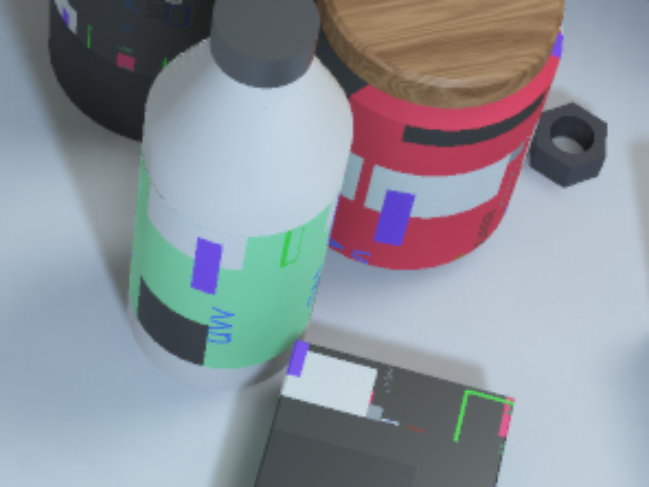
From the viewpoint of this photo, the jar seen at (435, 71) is 67.2 cm away.
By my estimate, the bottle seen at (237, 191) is 63.2 cm from the camera.
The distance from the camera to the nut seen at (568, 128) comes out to 79.8 cm.
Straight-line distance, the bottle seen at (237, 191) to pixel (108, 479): 12.7 cm.
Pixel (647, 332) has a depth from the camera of 76.3 cm.
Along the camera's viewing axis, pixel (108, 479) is 70.8 cm out.
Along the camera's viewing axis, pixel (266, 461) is 68.6 cm out.
